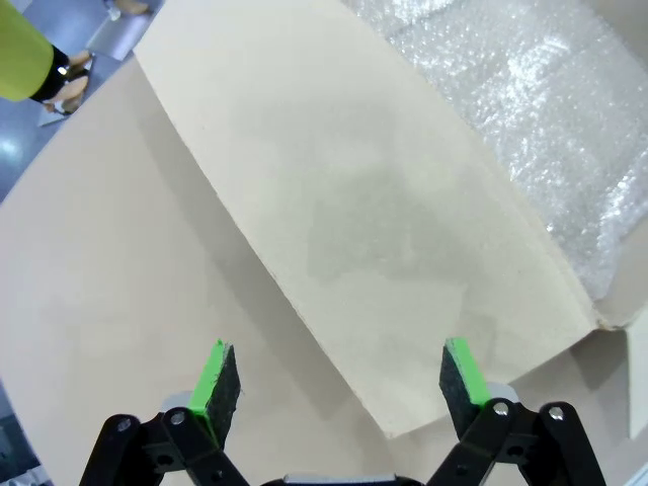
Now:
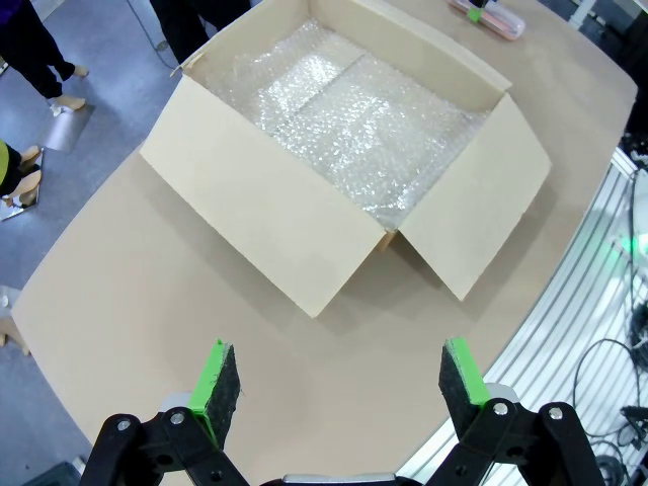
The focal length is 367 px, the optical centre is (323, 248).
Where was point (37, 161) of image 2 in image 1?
[87, 66]
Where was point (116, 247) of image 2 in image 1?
[85, 202]
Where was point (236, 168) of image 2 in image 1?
[292, 92]
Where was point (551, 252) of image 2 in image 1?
out of view
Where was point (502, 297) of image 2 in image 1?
out of view
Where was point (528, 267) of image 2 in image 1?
out of view
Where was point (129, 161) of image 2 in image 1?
[129, 66]
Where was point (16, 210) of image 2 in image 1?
[57, 116]
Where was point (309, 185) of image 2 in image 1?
[461, 168]
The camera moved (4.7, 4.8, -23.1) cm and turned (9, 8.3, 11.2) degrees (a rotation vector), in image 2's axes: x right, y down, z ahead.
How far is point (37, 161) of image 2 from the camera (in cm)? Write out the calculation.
In image 1: (87, 66)
Lens distortion: too large to triangulate
Estimated depth ≈ 161.3 cm
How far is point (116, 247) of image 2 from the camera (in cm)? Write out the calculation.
In image 1: (85, 202)
Lens distortion: too large to triangulate
Estimated depth ≈ 48.2 cm
